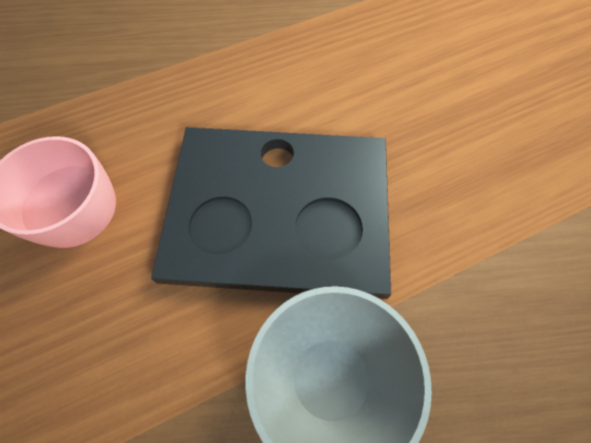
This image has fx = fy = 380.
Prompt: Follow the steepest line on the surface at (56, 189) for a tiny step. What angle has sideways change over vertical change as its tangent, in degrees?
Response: About 90 deg.

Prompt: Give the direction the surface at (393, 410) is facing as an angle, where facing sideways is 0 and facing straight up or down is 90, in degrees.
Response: About 33 deg.

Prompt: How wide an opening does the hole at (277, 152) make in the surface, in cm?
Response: About 2.4 cm.

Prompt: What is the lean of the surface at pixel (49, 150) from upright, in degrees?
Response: About 4 deg.

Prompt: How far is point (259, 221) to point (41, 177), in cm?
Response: About 15.9 cm.

